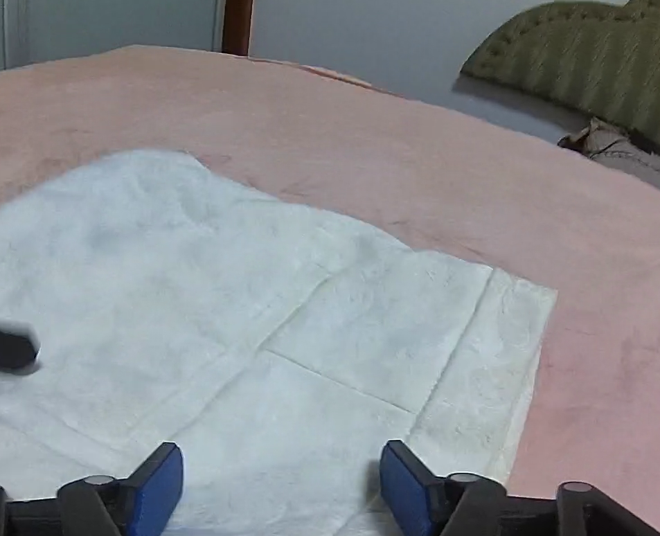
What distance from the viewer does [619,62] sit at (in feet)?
3.841

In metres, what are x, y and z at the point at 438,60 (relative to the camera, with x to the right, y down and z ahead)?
(0.331, -0.631, 1.456)

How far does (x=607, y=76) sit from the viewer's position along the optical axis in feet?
3.945

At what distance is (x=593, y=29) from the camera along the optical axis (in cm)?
117.0

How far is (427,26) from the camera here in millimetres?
1421

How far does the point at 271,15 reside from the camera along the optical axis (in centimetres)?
161.8

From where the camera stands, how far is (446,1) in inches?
53.67

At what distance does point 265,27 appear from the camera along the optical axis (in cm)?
165.1

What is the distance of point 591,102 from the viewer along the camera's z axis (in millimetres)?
1253

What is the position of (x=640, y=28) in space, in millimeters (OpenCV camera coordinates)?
(837, -669, 1102)

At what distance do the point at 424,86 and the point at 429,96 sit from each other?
0.116ft

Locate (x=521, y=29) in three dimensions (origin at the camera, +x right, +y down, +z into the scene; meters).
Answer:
(0.537, -0.677, 1.270)

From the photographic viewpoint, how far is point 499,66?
1339 millimetres

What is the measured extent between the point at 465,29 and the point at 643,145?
0.596 metres
